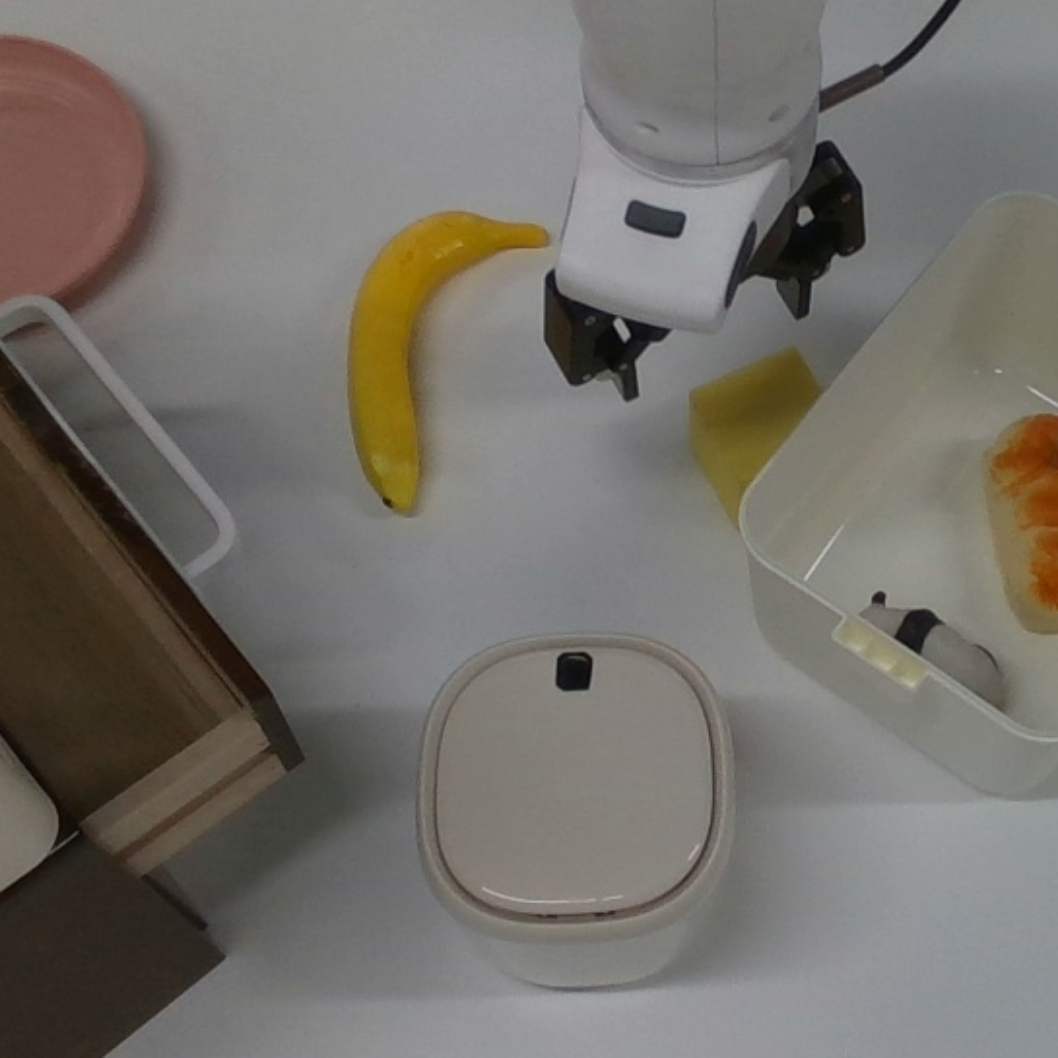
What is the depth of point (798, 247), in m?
0.777
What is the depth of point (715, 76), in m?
0.561
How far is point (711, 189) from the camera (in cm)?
61.8
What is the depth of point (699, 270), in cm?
61.7
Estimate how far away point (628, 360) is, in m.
0.774
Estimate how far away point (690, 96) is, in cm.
57.2
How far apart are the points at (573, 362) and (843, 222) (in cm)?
13.5
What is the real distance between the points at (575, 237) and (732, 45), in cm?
10.5
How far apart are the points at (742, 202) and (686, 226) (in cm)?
2.2
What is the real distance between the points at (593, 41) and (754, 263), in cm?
14.8
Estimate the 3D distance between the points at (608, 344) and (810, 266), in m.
0.099
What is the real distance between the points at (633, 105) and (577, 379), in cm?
19.3
